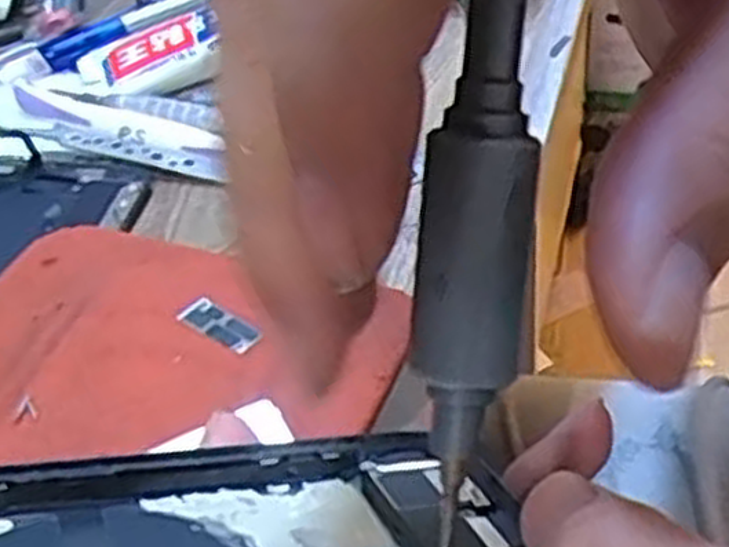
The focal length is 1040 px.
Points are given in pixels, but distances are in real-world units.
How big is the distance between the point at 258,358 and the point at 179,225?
0.402 ft

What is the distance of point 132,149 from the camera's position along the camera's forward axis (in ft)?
1.257

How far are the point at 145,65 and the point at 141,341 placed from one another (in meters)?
0.194

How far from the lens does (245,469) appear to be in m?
0.194

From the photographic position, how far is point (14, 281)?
0.278 m

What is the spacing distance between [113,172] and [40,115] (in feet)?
0.185

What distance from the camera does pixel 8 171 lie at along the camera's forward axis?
385 millimetres

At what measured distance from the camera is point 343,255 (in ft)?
0.407

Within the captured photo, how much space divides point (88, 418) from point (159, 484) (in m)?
0.059

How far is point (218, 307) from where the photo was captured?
10.30 inches

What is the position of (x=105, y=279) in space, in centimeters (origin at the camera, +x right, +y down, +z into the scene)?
(-6.8, 0.2, 27.5)

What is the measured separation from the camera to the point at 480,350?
5.65 inches

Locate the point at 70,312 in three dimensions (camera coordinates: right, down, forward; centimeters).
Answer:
(-7.5, 1.0, 26.7)

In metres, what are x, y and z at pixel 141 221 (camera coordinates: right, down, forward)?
(-0.077, -0.018, 0.362)

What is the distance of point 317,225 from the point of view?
0.125m

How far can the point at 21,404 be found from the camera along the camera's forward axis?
0.798 ft
